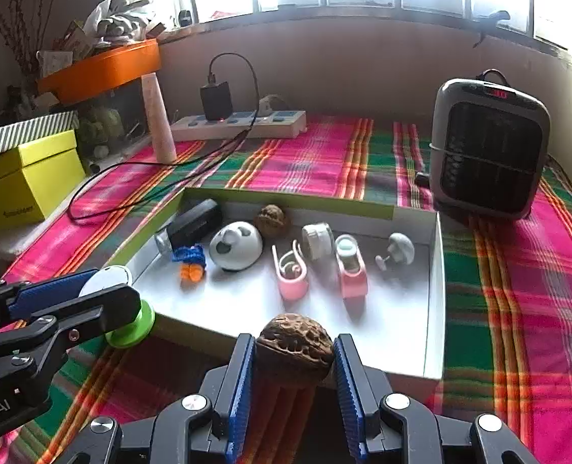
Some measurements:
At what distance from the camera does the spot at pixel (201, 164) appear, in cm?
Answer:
It's roughly 43.7 cm from the lens.
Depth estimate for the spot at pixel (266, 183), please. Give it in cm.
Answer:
About 35.4 cm.
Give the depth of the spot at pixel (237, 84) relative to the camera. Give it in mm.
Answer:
Looks like 606 mm.
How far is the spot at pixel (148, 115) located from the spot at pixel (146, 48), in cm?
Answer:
The distance is about 24.2 cm.
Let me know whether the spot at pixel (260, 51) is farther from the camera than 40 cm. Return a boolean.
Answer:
true
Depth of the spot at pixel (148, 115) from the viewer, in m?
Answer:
0.415 m, roughly.
